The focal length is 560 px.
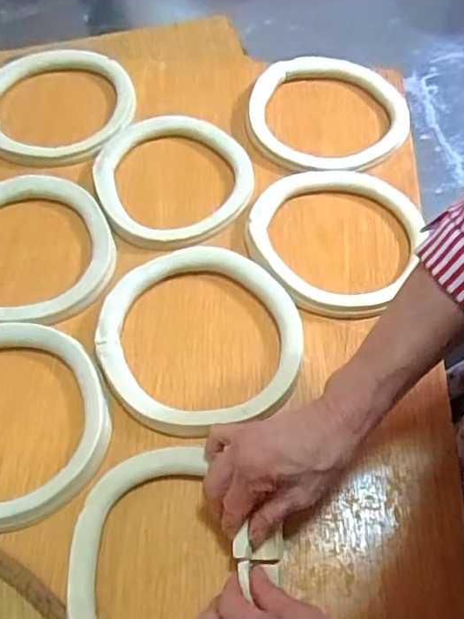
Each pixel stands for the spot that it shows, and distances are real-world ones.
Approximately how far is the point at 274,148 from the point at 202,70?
16.9cm

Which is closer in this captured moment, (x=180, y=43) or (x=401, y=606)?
(x=401, y=606)

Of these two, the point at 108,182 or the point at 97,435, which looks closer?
the point at 97,435

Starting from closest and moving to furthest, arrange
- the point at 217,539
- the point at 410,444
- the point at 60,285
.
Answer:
the point at 217,539 < the point at 410,444 < the point at 60,285

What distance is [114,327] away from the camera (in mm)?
531

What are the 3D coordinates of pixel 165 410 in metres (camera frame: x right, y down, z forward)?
(-0.056, 0.091, 0.477)

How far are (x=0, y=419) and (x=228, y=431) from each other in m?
0.216

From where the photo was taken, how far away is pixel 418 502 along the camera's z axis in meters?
0.435

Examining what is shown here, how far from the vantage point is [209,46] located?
2.568 ft

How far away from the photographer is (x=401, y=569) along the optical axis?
0.406m

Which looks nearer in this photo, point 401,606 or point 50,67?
point 401,606

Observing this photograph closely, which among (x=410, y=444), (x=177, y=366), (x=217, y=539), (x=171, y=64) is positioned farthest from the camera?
(x=171, y=64)

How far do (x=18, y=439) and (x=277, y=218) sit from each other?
1.116ft

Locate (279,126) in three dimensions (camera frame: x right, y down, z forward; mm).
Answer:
(59, -210, 700)

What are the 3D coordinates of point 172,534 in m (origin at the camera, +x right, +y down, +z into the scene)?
(-0.049, 0.188, 0.439)

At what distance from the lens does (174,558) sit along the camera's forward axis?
430 millimetres

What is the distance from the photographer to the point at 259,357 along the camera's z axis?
0.522 m

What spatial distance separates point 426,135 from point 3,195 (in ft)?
1.599

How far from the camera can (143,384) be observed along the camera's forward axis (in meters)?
0.509

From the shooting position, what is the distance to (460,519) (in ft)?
1.390

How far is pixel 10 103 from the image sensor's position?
2.399 ft

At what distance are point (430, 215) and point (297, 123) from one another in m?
0.198

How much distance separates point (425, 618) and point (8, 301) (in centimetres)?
49.8
